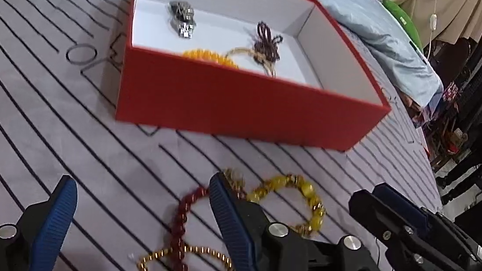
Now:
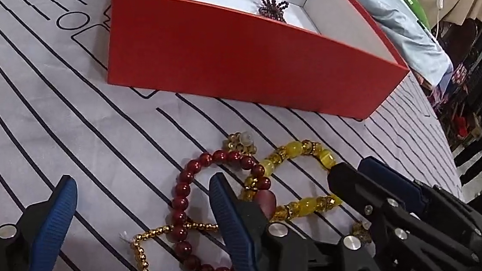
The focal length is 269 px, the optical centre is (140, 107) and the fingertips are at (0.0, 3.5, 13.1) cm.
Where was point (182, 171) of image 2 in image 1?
[180, 202]
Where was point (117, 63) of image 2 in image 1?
[125, 103]
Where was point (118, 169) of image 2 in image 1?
[124, 200]
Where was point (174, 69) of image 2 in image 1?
[176, 109]
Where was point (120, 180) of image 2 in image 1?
[126, 208]
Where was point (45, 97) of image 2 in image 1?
[58, 132]
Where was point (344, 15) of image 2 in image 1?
[335, 51]
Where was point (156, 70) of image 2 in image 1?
[159, 109]
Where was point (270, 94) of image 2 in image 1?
[260, 131]
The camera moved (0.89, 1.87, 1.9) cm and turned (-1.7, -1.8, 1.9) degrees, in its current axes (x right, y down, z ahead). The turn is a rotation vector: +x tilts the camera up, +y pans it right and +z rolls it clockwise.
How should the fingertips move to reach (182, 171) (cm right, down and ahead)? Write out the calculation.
In image 1: (180, 202)
Lens distortion: too large to triangulate
Depth ≈ 13.3 cm
Right of the camera = (x - centre x) * depth / focal length = (182 - 140) * 13.3 / 269 = 2.1 cm
Down from the camera = (y - centre y) * depth / focal length = (171 - 107) * 13.3 / 269 = 3.2 cm
From the fingertips = (right, down, depth) - fingertips = (2.1, 3.2, 13.3) - (0.0, 3.5, 13.1) = (2.1, -0.3, 0.2) cm
Is that point where the fingertips would close? maybe
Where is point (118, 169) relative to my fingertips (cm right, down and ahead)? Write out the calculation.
In image 1: (124, 200)
Lens distortion: too large to triangulate
Depth ≈ 13.3 cm
Right of the camera = (x - centre x) * depth / focal length = (118 - 140) * 13.3 / 269 = -1.1 cm
Down from the camera = (y - centre y) * depth / focal length = (169 - 107) * 13.3 / 269 = 3.1 cm
From the fingertips = (right, down, depth) - fingertips = (-1.1, 3.1, 13.3) - (0.0, 3.5, 13.1) = (-1.1, -0.4, 0.2) cm
Is that point where the fingertips would close? yes
